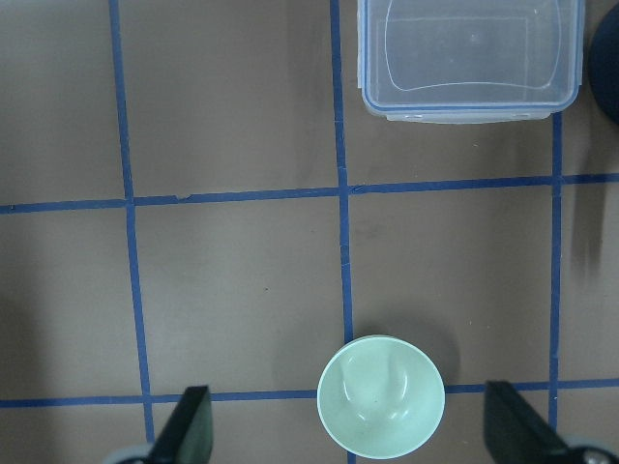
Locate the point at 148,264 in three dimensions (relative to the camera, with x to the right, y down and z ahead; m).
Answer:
(-0.189, 0.038, 0.522)

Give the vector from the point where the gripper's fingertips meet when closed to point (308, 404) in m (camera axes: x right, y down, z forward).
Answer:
(-0.016, 0.148, 0.375)

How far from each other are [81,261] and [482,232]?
0.461 metres

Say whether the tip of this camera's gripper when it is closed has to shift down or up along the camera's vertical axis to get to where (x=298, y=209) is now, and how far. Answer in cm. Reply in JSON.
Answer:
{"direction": "up", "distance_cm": 8.3}

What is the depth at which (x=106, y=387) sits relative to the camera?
1.773 ft

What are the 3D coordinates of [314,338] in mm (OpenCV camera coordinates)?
(4, 125, 527)

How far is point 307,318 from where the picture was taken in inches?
20.64

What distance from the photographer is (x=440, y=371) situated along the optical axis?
0.526 meters

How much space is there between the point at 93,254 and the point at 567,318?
551mm

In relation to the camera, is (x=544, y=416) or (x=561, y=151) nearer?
(x=561, y=151)

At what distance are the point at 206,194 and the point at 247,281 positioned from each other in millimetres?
110

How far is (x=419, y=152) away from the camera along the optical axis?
1.636 feet

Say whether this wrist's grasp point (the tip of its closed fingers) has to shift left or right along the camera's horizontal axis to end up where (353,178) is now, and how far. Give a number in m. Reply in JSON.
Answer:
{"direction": "right", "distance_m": 0.035}

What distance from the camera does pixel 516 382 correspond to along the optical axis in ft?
1.719

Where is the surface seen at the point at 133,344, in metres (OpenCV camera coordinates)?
(-0.210, 0.134, 0.533)

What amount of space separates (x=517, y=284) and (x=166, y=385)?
0.427 metres

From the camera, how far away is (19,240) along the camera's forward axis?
524 mm

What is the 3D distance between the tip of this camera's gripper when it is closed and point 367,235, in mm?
359

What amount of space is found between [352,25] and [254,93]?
0.128 metres

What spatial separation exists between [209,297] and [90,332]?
0.150 m

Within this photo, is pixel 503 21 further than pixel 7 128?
No

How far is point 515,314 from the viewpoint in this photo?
515 mm

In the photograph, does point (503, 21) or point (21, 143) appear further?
point (21, 143)

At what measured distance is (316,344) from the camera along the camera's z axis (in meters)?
0.527

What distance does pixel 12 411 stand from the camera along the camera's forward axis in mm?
548
